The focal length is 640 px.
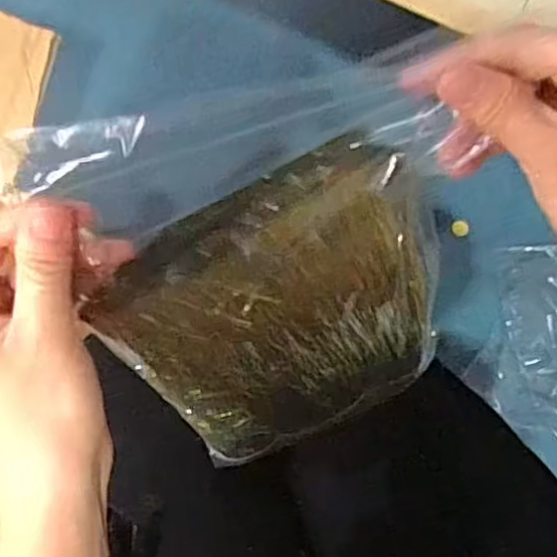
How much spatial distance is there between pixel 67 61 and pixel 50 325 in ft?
3.60

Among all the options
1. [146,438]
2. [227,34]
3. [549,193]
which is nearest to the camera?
[549,193]

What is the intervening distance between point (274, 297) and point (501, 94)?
135 millimetres

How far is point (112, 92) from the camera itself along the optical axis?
1.24 meters

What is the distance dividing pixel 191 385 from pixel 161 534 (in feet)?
0.52

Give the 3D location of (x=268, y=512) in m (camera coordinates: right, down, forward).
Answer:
(-0.008, 0.177, 0.473)

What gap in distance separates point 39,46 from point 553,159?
56.8 centimetres

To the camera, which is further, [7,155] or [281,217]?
[281,217]

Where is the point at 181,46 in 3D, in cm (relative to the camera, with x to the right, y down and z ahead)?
(-20.2, -48.0, 135.0)

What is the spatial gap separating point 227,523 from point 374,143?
0.30m

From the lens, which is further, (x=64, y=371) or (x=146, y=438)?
(x=146, y=438)

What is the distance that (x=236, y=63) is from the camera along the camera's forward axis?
1.36 m

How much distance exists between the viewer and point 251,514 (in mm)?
466

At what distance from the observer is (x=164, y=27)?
1.34 m

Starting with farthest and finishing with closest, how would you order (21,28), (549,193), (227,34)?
(227,34)
(21,28)
(549,193)

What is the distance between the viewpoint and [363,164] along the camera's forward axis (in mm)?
303

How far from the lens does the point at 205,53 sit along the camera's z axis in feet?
4.46

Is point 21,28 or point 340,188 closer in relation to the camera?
point 340,188

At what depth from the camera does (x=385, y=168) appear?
0.31 meters

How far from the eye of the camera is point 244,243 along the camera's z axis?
295 mm

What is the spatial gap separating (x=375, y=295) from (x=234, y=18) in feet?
3.75

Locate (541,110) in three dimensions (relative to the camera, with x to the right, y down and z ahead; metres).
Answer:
(0.107, -0.068, 0.272)

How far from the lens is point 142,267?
11.13 inches
